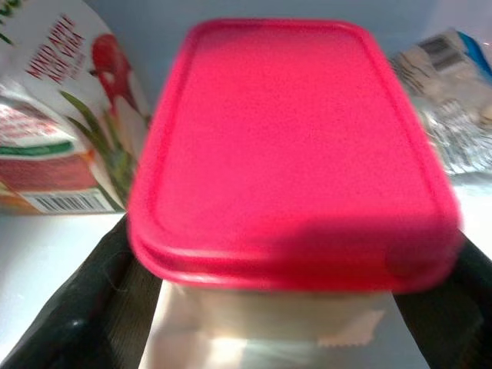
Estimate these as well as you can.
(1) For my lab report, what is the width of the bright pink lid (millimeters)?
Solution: approximately 62 mm
